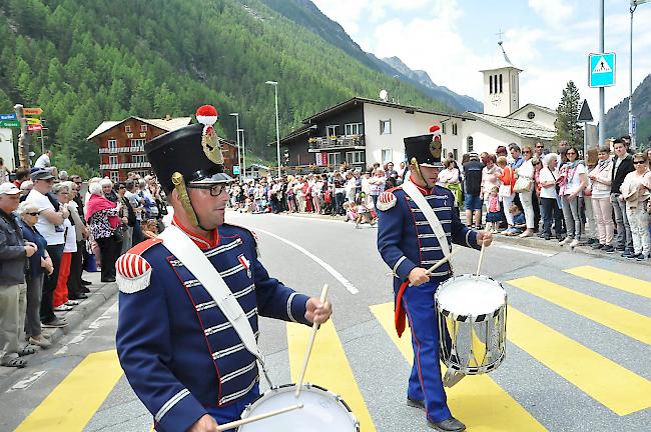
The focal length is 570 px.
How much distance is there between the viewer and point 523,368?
5.49 meters

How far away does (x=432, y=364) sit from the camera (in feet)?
13.8

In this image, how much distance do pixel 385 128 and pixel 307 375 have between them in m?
49.8

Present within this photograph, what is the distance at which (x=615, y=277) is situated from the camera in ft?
29.3

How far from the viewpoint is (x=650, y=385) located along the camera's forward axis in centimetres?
493

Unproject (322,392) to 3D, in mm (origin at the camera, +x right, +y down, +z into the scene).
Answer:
(-11, 769, 2471)

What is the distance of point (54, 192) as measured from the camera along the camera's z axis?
8.77 m

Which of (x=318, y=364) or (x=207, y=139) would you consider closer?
(x=207, y=139)

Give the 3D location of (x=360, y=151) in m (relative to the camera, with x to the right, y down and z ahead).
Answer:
(3.41, -6.37, 56.00)

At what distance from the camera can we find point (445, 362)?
416 centimetres

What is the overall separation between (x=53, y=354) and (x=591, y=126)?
12.0m

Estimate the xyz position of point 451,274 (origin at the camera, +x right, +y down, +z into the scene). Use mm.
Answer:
(1021, 476, 4613)

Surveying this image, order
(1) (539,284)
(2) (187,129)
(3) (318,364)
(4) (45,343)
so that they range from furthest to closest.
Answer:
(1) (539,284) > (4) (45,343) > (3) (318,364) > (2) (187,129)

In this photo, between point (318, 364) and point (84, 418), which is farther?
point (318, 364)

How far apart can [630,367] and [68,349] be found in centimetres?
629

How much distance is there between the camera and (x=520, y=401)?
4766 mm

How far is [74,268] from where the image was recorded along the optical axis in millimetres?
9281

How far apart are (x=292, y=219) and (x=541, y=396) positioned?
2046 centimetres

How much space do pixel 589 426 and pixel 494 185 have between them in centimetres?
992

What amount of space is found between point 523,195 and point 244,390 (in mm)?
11387

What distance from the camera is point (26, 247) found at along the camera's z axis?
6.41 metres

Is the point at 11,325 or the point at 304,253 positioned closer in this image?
the point at 11,325

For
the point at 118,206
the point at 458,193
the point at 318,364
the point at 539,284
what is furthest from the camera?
the point at 458,193
